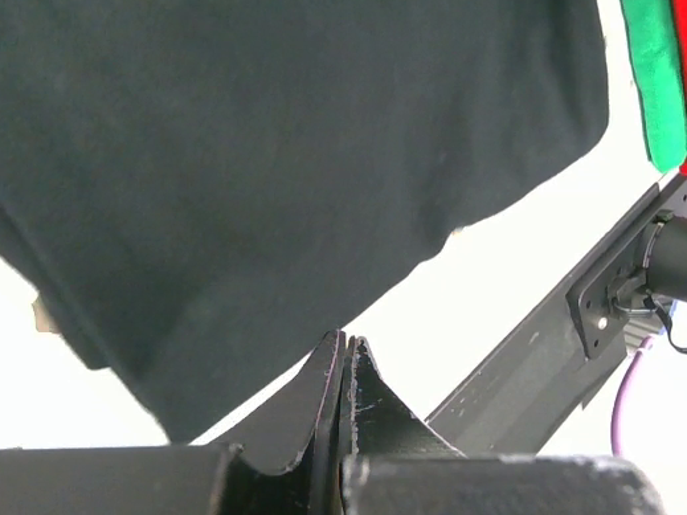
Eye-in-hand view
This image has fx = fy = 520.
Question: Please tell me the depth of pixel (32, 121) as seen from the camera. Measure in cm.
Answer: approx. 16.3 centimeters

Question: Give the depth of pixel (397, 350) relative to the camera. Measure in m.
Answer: approx. 0.277 meters

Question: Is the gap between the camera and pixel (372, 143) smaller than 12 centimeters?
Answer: nope

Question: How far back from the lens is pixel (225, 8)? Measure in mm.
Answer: approx. 186 millimeters

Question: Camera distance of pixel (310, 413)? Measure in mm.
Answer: approx. 88 millimeters

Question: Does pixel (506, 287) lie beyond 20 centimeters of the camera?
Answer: yep

